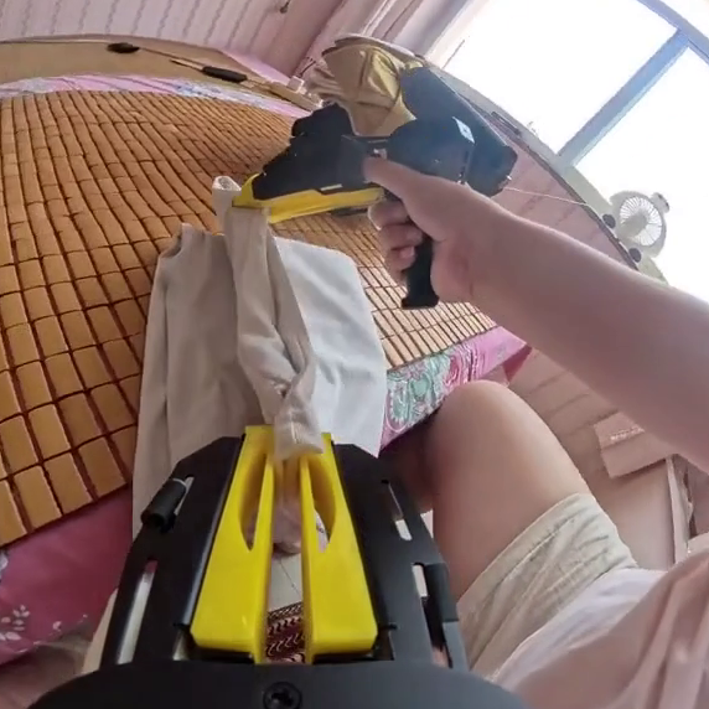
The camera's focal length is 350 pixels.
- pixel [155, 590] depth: 5 centimeters.
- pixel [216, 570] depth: 6 centimeters.
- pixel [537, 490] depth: 35 centimeters.
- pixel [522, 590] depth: 26 centimeters.
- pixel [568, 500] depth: 32 centimeters.
